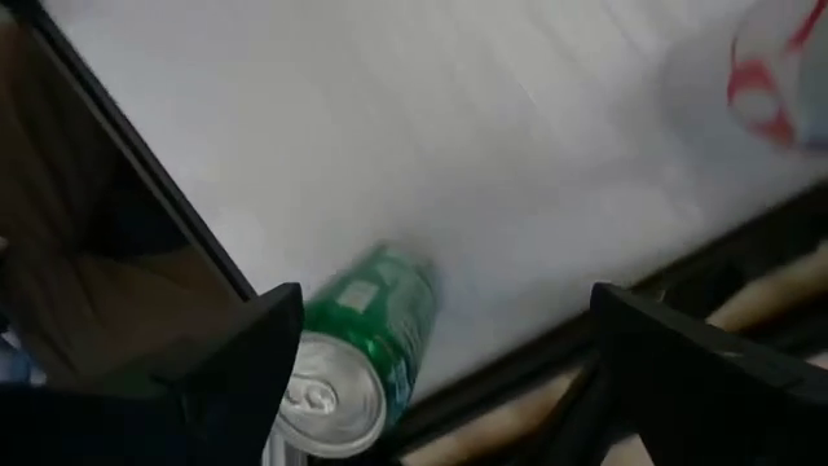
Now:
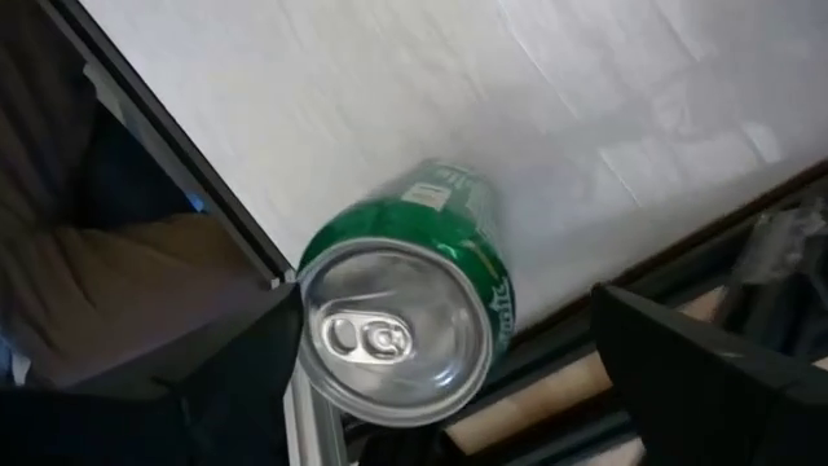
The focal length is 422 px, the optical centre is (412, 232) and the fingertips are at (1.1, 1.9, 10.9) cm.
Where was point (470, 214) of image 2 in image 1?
[386, 311]
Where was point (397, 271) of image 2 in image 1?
[328, 355]
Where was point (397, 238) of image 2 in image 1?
[329, 334]
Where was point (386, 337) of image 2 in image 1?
[319, 396]
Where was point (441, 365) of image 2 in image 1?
[355, 418]
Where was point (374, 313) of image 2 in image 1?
[313, 380]
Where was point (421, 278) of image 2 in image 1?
[343, 362]
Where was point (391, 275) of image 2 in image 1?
[324, 357]
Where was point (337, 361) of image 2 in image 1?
[289, 409]
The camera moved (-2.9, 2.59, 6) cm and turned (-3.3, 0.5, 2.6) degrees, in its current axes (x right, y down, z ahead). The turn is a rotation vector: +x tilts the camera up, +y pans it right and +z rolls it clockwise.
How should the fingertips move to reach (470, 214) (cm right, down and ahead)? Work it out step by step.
Match in image 1: (386, 311)
Lens distortion: small
Without the rotation = (386, 311) rotated by (3.3, -0.5, -2.6) degrees = (386, 287)
Parallax in x = 386 - 470 = -84 px
Pixels from centre = 386 - 412 = -26 px
Depth = (focal length * move right - pixels from centre * move ahead) / parallax = (422 * (-2.9) - (-26) * 6) / (-84) = (-1223.8 - (-156)) / (-84) = -1067.8 / (-84) = 12.7 cm
Right of the camera = (x - centre x) * depth / focal length = (470 - 412) * 12.7 / 422 = 1.7 cm
Down from the camera = (y - centre y) * depth / focal length = (214 - 232) * 12.7 / 422 = -0.5 cm
From the fingertips = (right, down, depth) - fingertips = (1.7, -0.5, 12.7) - (1.1, 1.9, 10.9) = (0.6, -2.4, 1.8) cm
If I closed now, would that point be between the fingertips? no
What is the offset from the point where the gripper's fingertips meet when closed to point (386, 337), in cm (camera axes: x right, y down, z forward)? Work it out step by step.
Match in image 1: (319, 396)
Lens distortion: small
Without the rotation = (319, 396) rotated by (3.3, -0.5, -2.6) degrees = (324, 373)
Parallax in x = 324 - 386 = -62 px
Pixels from centre = 324 - 412 = -88 px
Depth = (focal length * move right - pixels from centre * move ahead) / parallax = (422 * (-2.9) - (-88) * 6) / (-62) = (-1223.8 - (-528)) / (-62) = -695.8 / (-62) = 11.2 cm
Right of the camera = (x - centre x) * depth / focal length = (386 - 412) * 11.2 / 422 = -0.7 cm
Down from the camera = (y - centre y) * depth / focal length = (337 - 232) * 11.2 / 422 = 2.8 cm
From the fingertips = (right, down, depth) - fingertips = (-0.7, 2.8, 11.2) - (1.1, 1.9, 10.9) = (-1.8, 0.9, 0.3) cm
If I closed now, would that point be between the fingertips? yes
